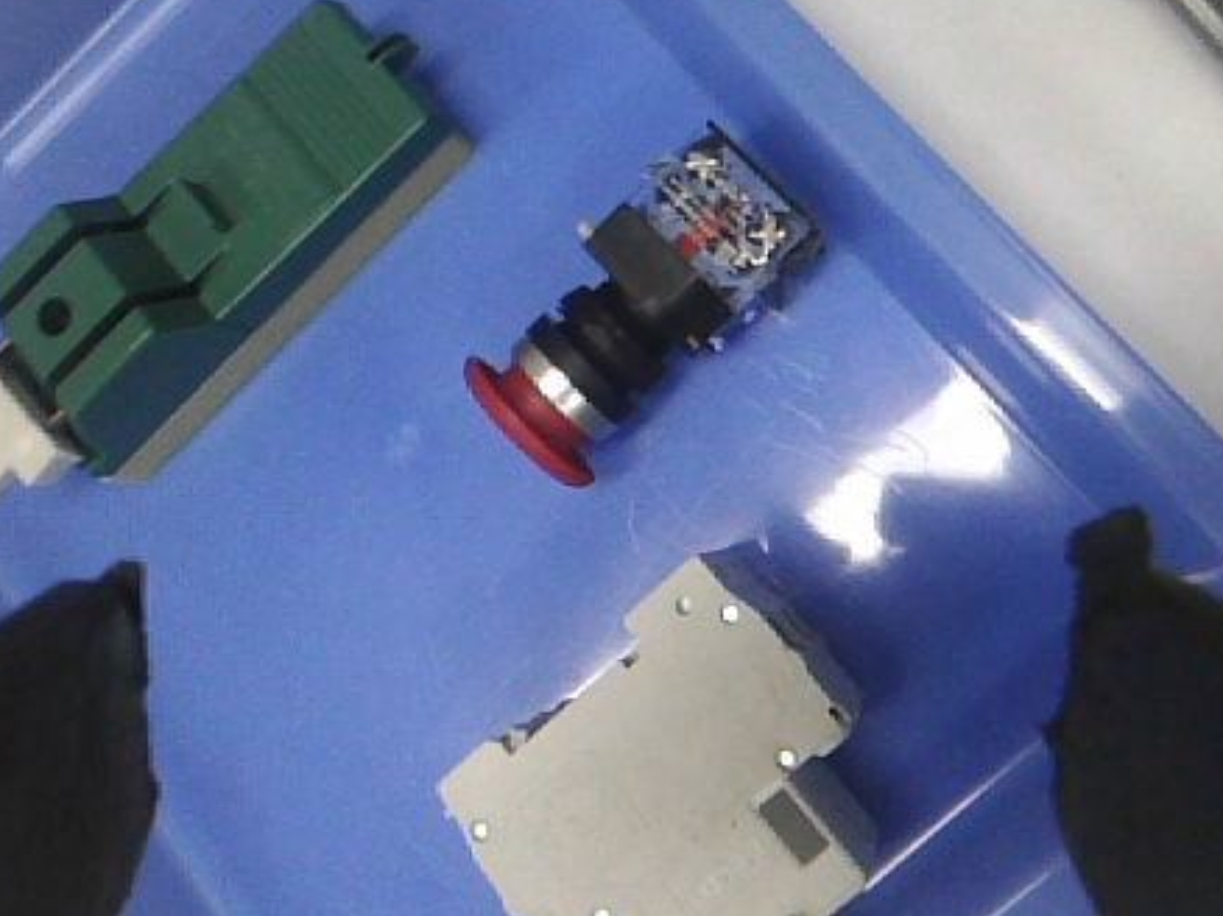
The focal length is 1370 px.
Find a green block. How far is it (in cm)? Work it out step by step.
Pixel: (143, 297)
Opposite edges: (154, 159), (308, 313)
Span in the image = √((308 − 154)² + (313 − 159)²) = 218 px
Actual span ≈ 4.9 cm
Distance = focal length × actual span ÷ span in the image = 1370 × 4.9 ÷ 218 = 30.8 cm
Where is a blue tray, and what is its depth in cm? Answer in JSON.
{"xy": [375, 590], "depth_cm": 32.2}
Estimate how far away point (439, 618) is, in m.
0.317
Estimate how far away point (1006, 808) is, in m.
0.276
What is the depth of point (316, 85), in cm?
30.8
